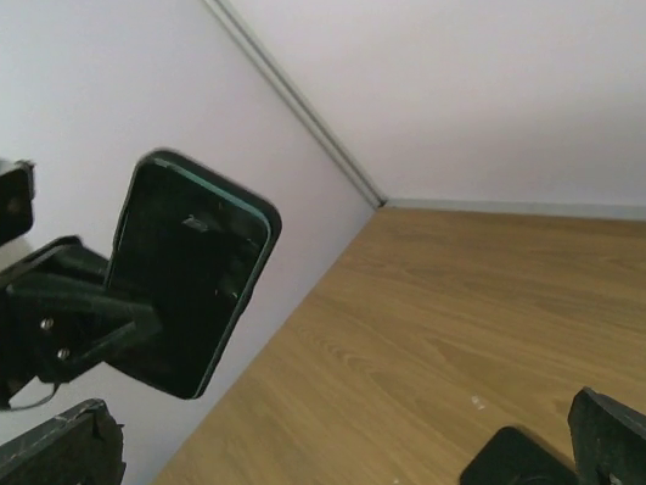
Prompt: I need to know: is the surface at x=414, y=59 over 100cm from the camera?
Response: no

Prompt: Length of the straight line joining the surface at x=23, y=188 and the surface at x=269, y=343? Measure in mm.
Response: Roughly 625mm.

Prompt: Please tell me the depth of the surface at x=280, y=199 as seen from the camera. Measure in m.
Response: Maybe 0.907m.

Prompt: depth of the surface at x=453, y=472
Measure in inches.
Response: Somewhere near 17.2in.

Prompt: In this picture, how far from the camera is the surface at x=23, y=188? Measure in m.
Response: Roughly 0.269m from the viewpoint.

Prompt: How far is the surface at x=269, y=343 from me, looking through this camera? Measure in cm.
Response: I'd estimate 85.3cm.

